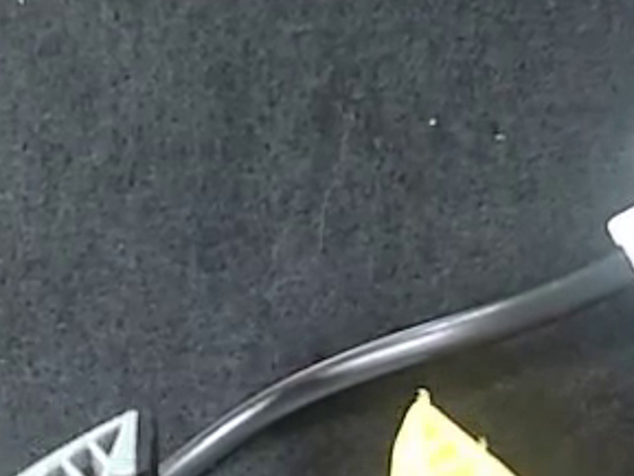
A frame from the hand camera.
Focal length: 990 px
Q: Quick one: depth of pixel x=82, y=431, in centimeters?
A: About 11.7cm.
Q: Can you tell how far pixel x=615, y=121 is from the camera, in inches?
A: Maybe 4.3in.
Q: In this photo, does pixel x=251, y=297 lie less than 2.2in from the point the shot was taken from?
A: Nope.
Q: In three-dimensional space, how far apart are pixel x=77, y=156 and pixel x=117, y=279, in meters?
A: Roughly 0.017m.
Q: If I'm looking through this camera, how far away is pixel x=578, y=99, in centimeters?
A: I'd estimate 11.1cm.
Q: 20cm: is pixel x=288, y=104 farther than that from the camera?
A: Nope.
